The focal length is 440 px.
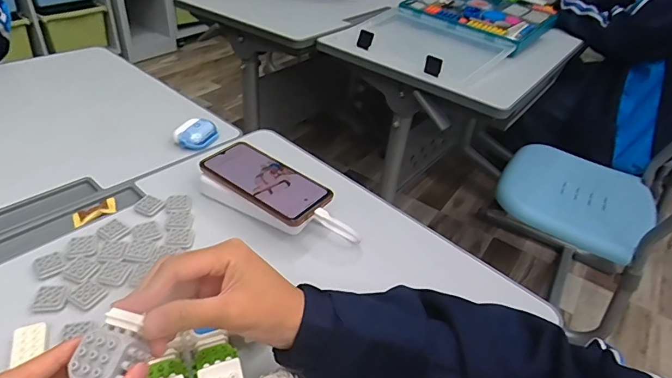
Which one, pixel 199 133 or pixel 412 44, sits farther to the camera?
pixel 412 44

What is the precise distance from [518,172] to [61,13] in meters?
2.09

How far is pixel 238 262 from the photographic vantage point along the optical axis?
0.30 meters

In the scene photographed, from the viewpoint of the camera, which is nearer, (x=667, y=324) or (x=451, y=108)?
(x=451, y=108)

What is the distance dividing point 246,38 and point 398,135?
19.51 inches

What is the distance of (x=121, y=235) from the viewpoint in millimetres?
482

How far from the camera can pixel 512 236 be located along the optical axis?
1503 millimetres

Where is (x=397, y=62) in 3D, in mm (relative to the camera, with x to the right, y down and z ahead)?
(198, -405, 1392)

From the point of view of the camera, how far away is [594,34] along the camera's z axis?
4.115 feet

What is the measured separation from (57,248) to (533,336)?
0.47 meters

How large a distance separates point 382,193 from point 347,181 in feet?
2.24

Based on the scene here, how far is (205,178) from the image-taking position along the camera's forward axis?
1.771 ft

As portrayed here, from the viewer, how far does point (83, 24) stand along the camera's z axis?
2109 millimetres

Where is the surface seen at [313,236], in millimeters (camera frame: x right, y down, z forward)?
(-27, 58, 526)

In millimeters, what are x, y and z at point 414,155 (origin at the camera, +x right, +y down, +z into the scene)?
(237, -101, 1310)

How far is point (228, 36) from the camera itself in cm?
124.3

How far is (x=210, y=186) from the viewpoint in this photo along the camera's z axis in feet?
1.79

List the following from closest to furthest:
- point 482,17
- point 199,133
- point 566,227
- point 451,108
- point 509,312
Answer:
point 509,312
point 199,133
point 451,108
point 566,227
point 482,17

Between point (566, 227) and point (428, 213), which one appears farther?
point (428, 213)

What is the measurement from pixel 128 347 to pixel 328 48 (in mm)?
919

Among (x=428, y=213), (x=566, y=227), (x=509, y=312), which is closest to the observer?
(x=509, y=312)

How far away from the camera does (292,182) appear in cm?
53.2

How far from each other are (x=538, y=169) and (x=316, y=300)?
3.539 feet
